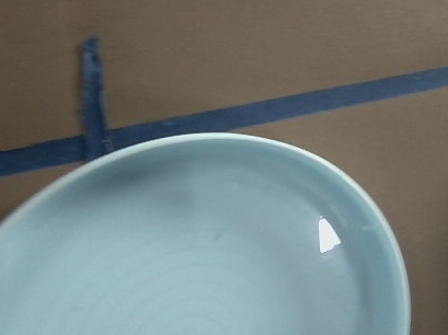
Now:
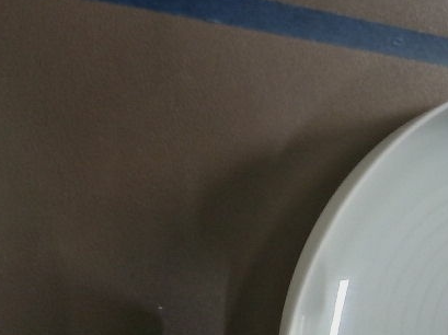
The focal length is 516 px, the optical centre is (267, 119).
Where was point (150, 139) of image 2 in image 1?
out of view
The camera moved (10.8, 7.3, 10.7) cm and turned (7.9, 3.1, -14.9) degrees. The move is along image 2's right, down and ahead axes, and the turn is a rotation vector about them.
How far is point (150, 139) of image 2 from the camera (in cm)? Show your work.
Same point in image 1: out of view, so can't triangulate
Depth ≈ 14.8 cm
